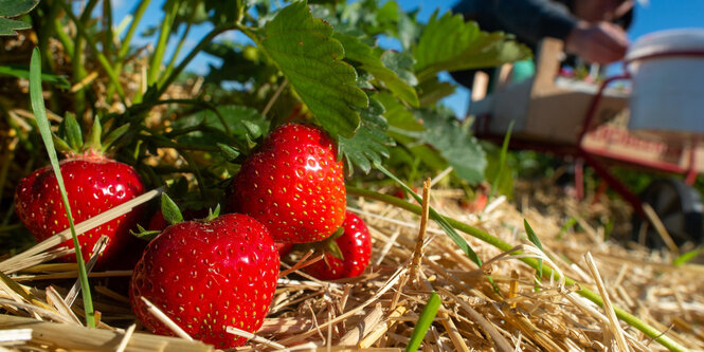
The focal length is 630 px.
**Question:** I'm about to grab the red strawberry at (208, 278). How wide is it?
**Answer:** 4.0 cm.

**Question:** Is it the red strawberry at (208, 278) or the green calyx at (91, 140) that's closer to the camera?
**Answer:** The red strawberry.

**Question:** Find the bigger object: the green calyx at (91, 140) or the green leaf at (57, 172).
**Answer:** The green leaf.

